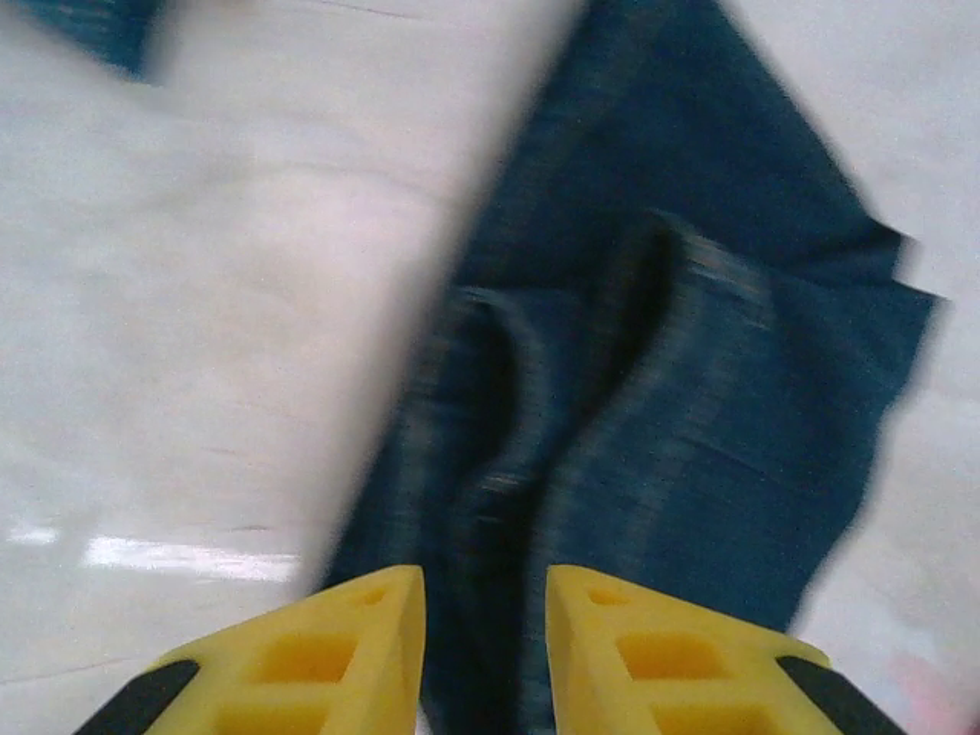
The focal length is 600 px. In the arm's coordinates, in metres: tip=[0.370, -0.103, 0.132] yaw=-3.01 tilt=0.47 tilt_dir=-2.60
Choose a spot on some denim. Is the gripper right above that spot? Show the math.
Denim: pixel (539, 455)
Spot straight below the gripper: (330, 388)
Error right in the picture ≈ 0.061 m
Error up in the picture ≈ -0.022 m
Picture right, in the arm's axes = (cos(yaw), sin(yaw)) = (cos(-3.01), sin(-3.01)) = (-0.991, -0.131)
Picture up, in the arm's axes = (-sin(yaw), cos(yaw)) = (0.131, -0.991)
Move = error right · picture right + error up · picture up = 0.061 · (-0.991, -0.131) + (-0.022) · (0.131, -0.991) = (-0.063, 0.014) m
Target = tip + move = (0.370, -0.103) + (-0.063, 0.014) = (0.307, -0.089) m
Length of the move = √((-0.063)² + 0.014²) = 0.065 m
Lined up (within 0.02 m)? 0.065 ≥ 0.02, so no
